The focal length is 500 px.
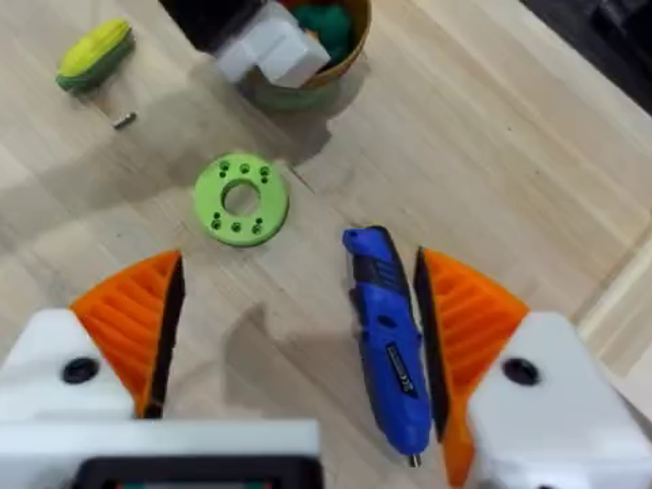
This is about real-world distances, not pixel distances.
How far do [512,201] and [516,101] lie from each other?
11.0cm

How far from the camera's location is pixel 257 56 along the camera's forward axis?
30.5 centimetres

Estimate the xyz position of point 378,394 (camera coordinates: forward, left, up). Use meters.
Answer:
(0.441, -0.045, -0.131)

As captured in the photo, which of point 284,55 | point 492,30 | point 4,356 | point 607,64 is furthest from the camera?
point 607,64

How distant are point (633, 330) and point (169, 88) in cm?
49.7

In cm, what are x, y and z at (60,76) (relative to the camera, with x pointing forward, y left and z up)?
(45.3, 25.3, 16.0)

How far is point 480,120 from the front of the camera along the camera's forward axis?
1.740 ft

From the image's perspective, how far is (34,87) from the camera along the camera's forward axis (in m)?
0.474

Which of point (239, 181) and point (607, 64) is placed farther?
point (607, 64)

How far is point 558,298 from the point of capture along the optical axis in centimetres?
51.2

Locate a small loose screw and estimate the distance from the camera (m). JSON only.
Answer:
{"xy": [124, 121], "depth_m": 0.478}

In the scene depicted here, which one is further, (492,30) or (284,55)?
(492,30)

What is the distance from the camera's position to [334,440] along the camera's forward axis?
0.463 meters

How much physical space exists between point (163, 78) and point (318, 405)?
358mm

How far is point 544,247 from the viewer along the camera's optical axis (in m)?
0.518

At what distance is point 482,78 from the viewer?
538 mm

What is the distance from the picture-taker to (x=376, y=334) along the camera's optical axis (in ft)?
1.437

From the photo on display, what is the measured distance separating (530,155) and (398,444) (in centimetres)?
31.9
